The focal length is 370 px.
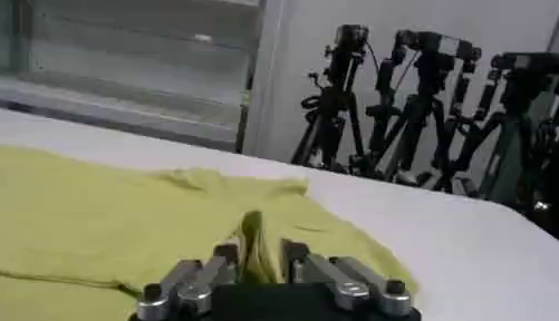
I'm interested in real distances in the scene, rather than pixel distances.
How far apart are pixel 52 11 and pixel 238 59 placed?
0.718 meters

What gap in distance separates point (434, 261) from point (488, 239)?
0.126m

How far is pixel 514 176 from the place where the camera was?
1.166m

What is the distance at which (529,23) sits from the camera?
1.518 metres

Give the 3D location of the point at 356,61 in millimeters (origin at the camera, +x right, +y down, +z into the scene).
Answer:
(201, -259, 999)

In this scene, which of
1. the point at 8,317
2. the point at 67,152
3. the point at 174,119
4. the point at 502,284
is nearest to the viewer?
the point at 8,317

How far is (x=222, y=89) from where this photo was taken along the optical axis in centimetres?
139.0

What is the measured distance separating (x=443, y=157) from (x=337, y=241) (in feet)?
3.341

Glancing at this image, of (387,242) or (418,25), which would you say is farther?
(418,25)

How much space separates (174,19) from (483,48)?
121.2cm

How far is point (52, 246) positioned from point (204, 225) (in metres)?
0.129

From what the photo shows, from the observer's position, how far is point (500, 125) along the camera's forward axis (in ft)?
3.920

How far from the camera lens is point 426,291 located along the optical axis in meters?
0.322

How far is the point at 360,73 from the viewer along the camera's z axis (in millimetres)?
1532

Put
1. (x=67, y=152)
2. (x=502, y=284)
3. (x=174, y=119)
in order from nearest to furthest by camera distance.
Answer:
(x=502, y=284), (x=67, y=152), (x=174, y=119)

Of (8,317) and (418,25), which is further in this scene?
(418,25)

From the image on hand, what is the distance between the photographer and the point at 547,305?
1.101ft

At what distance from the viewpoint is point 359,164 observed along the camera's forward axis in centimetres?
116.9

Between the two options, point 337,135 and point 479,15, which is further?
point 479,15

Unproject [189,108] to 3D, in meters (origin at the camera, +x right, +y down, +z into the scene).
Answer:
(-0.305, -0.173, 1.230)

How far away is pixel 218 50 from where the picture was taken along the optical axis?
1355 mm

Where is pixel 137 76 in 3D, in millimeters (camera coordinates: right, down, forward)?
(-542, -321, 1385)

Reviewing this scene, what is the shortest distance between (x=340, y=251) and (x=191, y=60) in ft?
3.869
